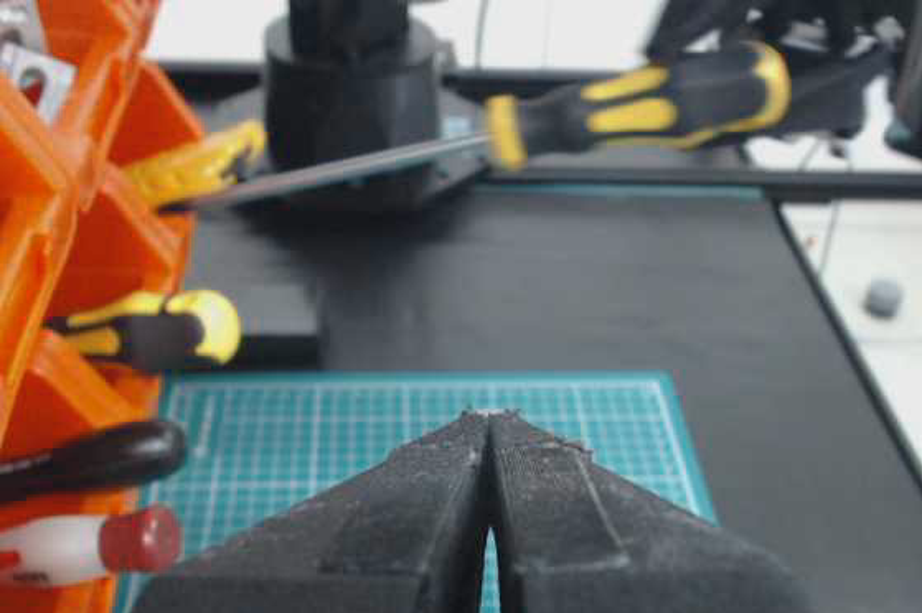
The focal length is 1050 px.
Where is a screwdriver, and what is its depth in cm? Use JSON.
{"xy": [155, 333], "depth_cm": 34.6}
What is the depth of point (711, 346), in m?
0.645
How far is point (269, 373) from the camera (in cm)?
59.1
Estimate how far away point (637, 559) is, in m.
0.080
